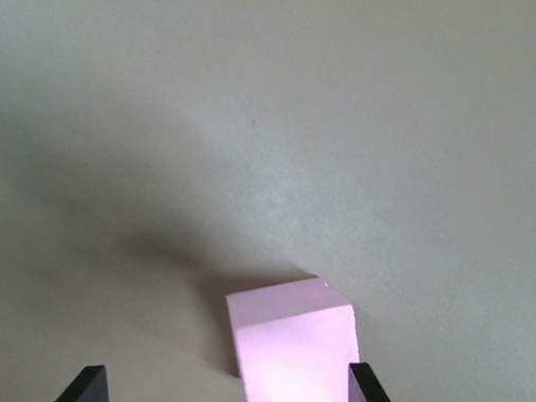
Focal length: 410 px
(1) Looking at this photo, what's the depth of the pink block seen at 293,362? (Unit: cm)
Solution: 20.4
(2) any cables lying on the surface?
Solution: No, none visible
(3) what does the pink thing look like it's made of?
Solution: Maybe foam or painted wood
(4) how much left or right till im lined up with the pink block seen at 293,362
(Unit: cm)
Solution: right: 3.0
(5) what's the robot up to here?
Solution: Seems to be picking up or placing a pink block
